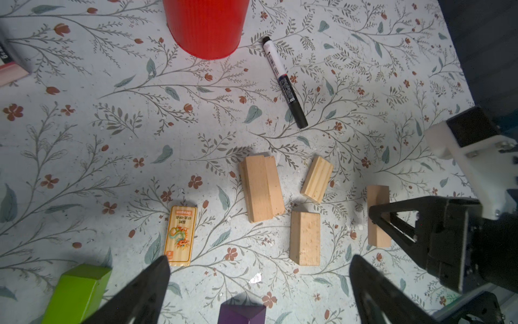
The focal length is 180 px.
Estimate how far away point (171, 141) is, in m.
0.233
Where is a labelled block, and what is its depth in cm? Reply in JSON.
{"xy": [304, 233], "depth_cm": 23.1}
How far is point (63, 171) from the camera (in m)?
0.197
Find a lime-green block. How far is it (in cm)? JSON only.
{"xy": [76, 298], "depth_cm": 16.2}
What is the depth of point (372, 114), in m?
0.339
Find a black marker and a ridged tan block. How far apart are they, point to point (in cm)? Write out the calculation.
Black marker: pixel (268, 46), depth ≈ 28.3 cm
Ridged tan block: pixel (321, 170), depth ≈ 27.0 cm
Difference across the image ≈ 19.5 cm
Depth difference = 28.3 - 27.0 = 1.3 cm
Straight-line distance = √(difference across the image² + depth difference²) = √(19.5² + 1.3²) = 19.5 cm
